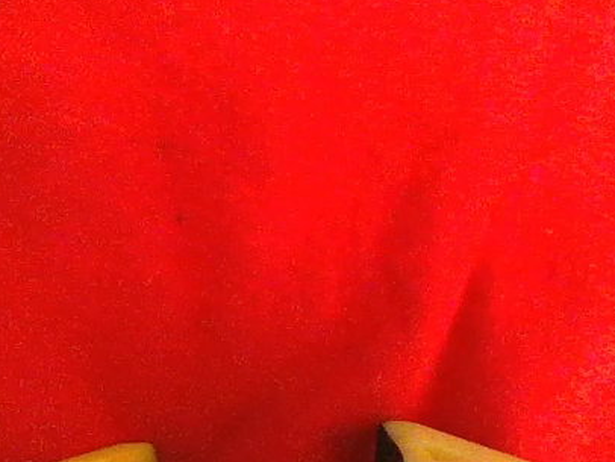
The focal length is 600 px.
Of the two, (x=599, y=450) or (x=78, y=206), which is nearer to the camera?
(x=78, y=206)

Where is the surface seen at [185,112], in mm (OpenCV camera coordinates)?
(-18, -17, 85)

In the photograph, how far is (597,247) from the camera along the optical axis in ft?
0.33

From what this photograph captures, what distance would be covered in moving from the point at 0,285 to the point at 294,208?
0.144ft

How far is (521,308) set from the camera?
100 millimetres

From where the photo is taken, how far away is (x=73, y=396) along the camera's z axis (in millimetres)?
86

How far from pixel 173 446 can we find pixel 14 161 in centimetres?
4.9

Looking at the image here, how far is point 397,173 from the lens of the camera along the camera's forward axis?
0.308 ft

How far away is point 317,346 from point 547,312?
0.04 metres

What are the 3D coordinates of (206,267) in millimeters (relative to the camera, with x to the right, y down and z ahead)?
(-15, 5, 88)

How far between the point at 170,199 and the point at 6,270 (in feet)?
0.08

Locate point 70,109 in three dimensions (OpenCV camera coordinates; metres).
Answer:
(-0.033, -0.017, 0.080)

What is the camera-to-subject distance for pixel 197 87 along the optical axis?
8.4 centimetres

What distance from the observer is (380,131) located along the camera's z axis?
0.302ft

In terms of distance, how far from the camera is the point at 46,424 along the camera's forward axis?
8.5 cm

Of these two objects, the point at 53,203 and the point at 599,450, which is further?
the point at 599,450

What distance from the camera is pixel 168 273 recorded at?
0.09m

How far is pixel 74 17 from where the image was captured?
7.9 centimetres

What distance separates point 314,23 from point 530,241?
5.0 centimetres

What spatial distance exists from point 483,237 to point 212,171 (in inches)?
1.76
